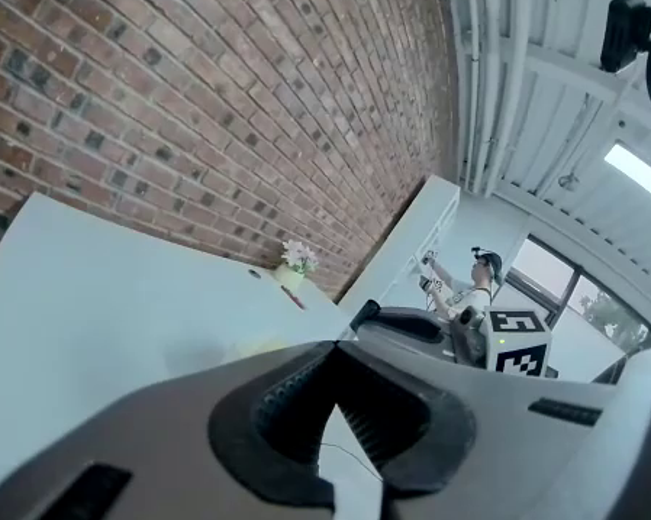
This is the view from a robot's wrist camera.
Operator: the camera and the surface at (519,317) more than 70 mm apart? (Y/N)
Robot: Y.
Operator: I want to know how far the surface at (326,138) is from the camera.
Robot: Approx. 781 mm.
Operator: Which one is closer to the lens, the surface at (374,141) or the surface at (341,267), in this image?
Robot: The surface at (374,141).
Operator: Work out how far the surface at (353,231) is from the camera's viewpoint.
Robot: Approx. 1349 mm.
